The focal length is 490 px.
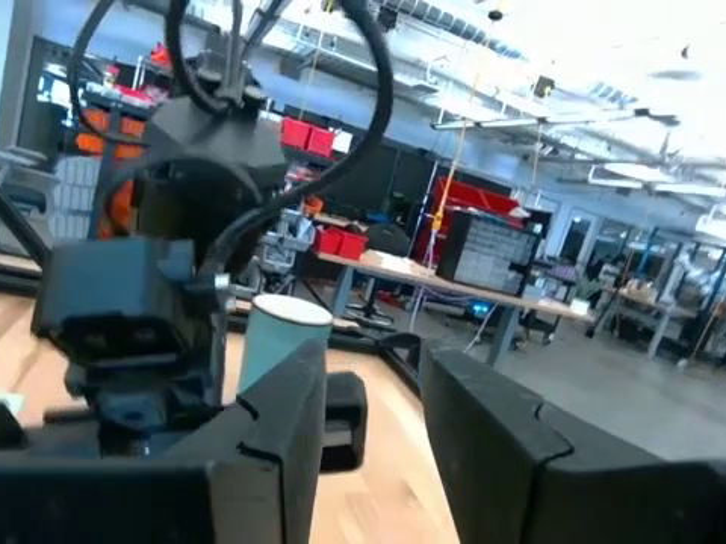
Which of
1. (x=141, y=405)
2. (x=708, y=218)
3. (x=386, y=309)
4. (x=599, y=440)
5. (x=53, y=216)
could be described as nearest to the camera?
(x=599, y=440)

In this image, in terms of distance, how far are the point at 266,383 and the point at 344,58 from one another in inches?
206.77

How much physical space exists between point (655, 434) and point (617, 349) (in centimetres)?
232.5

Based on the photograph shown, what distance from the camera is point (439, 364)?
92mm

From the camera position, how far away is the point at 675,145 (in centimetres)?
531.9

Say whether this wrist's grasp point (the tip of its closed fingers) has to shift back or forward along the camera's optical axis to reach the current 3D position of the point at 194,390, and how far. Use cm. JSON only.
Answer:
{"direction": "forward", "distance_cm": 8.7}

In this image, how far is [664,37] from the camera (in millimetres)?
4088

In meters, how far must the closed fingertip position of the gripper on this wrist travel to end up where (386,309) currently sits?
4.10

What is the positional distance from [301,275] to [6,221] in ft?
6.12

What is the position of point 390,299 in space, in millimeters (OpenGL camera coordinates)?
(234, -246, -4347)

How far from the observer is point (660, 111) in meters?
4.96

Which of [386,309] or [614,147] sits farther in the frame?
[614,147]

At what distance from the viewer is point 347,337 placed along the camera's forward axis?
83.6cm

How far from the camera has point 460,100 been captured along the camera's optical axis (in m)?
5.09

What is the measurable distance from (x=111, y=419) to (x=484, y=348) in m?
3.60

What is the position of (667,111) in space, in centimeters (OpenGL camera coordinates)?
(292.9, 155.8, -495.6)

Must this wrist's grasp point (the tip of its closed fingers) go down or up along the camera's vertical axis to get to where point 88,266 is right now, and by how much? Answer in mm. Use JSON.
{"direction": "up", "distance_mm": 21}

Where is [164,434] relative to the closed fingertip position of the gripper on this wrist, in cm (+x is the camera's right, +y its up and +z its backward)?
(-8.1, -4.6, -8.0)

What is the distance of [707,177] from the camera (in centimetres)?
541.1

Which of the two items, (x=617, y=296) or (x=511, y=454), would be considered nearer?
(x=511, y=454)

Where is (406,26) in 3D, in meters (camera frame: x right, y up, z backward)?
(0.405, 2.377, -4.769)

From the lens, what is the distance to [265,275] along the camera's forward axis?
7.707ft

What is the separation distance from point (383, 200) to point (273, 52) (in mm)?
1839

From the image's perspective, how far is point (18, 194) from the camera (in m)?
2.76

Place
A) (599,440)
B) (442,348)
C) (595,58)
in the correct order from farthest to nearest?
(595,58) → (442,348) → (599,440)

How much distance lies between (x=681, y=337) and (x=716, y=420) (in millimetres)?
1534

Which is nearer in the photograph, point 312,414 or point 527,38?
point 312,414
